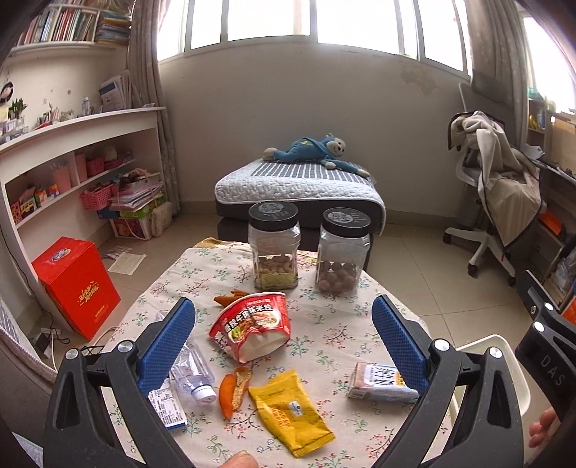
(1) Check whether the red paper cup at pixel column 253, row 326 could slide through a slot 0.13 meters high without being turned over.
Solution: yes
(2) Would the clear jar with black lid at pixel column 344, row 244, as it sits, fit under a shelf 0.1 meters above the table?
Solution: no
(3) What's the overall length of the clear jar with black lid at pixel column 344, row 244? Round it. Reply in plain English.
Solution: Taking its longest dimension, the clear jar with black lid at pixel column 344, row 244 measures about 0.17 meters.
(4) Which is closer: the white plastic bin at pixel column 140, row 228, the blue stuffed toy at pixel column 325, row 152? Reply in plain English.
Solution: Weighing the white plastic bin at pixel column 140, row 228 against the blue stuffed toy at pixel column 325, row 152 for camera distance, the nearer is the blue stuffed toy.
